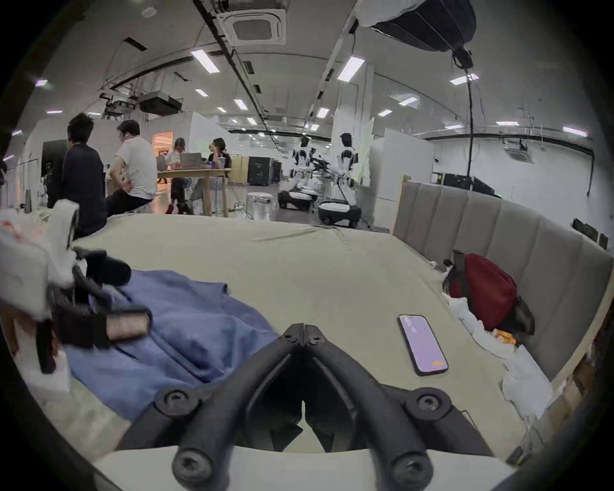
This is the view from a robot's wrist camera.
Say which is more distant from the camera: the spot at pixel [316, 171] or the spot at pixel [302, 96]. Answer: The spot at pixel [302, 96].
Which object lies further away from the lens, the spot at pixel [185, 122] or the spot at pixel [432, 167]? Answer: The spot at pixel [185, 122].
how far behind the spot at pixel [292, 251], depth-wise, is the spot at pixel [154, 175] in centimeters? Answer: Roughly 58 cm.
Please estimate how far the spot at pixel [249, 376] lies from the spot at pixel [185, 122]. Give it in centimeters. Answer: Roughly 763 cm.
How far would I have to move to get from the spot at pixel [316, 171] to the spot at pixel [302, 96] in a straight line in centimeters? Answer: Roughly 499 cm.
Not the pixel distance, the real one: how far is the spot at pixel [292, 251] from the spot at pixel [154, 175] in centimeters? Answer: Roughly 164 cm.
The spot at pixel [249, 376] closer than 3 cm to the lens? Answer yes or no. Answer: No.
